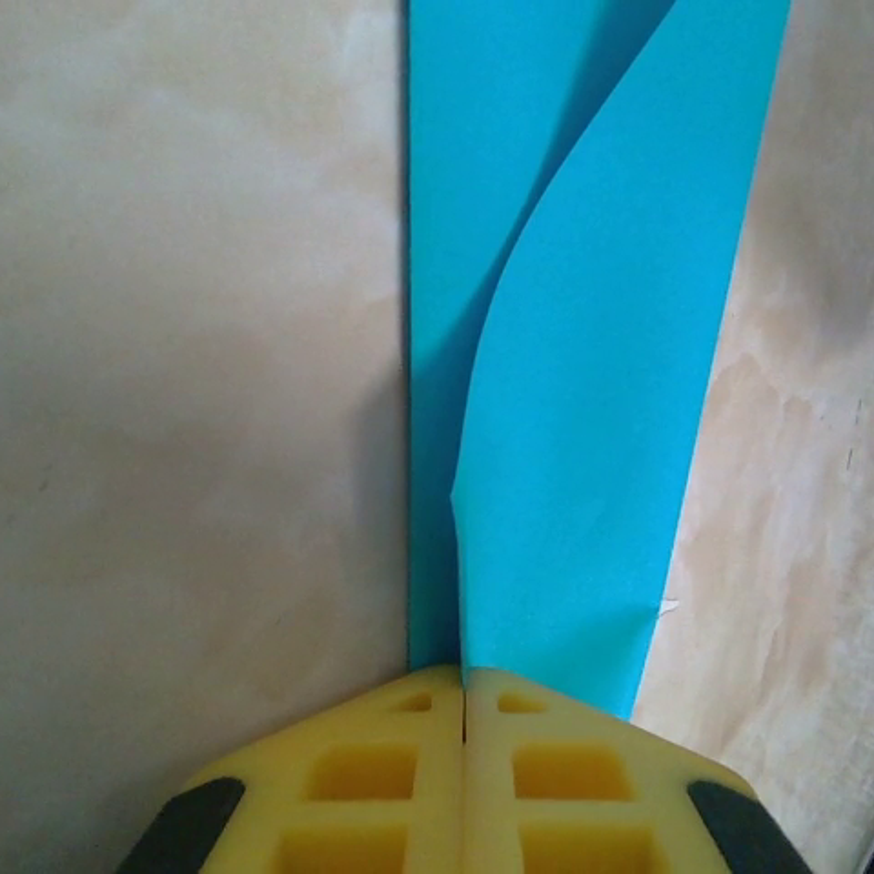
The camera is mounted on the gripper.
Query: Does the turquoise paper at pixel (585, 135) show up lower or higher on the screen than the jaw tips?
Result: higher
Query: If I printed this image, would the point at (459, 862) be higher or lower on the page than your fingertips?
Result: lower
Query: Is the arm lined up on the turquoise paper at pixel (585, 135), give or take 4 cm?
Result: no
